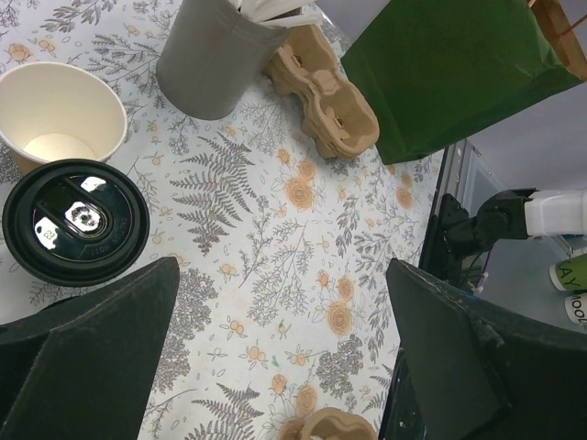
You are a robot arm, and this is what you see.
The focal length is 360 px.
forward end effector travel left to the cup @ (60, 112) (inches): 7.4
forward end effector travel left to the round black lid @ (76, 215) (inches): 2.8
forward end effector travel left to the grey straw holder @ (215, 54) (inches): 10.5
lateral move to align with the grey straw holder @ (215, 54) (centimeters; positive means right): -7.0
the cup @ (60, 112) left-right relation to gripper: left
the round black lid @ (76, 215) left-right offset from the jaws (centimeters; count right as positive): -13.7
